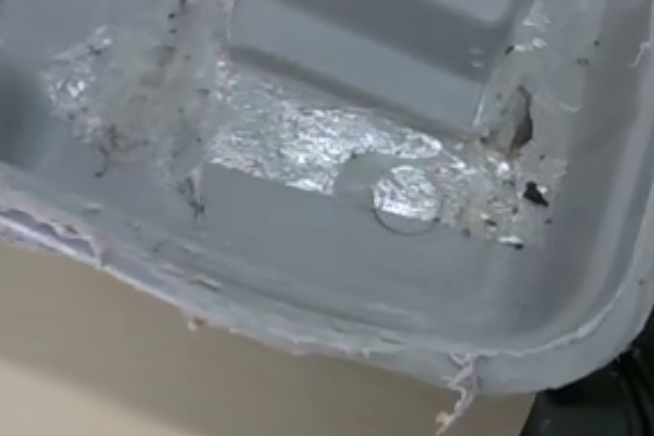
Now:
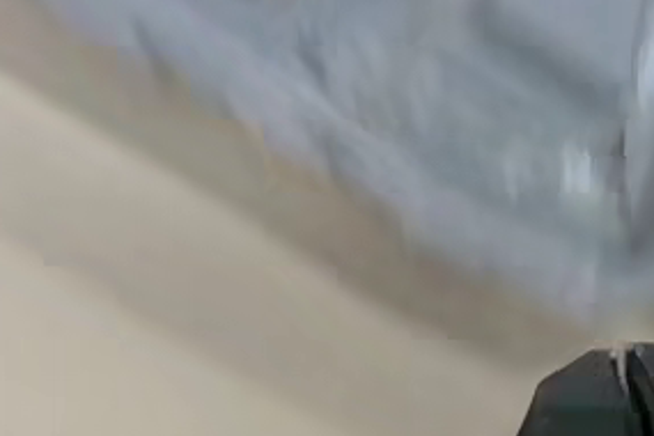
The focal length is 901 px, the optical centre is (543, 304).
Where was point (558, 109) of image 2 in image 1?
[419, 85]
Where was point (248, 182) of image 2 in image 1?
out of view
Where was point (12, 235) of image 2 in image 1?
out of view
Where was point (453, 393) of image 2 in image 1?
out of view
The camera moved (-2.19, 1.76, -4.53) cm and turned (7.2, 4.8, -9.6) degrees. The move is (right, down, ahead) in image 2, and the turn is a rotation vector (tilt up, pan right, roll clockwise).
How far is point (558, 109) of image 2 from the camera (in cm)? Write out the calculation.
Match in image 1: (419, 85)
Lens distortion: small
Without the rotation = (419, 85) rotated by (-7.2, -4.8, 9.6) degrees = (374, 176)
Parallax in x = 374 - 558 = -184 px
Pixels from centre = 374 - 543 = -169 px
Depth = (focal length * move right - pixels from centre * move ahead) / parallax = (901 * (-2.19) - (-169) * (-4.53)) / (-184) = (-1973.19 - 765.57) / (-184) = -2738.76 / (-184) = 14.9 cm
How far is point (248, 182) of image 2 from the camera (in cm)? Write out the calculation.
Match in image 1: out of view, so can't triangulate
Depth ≈ 13.2 cm
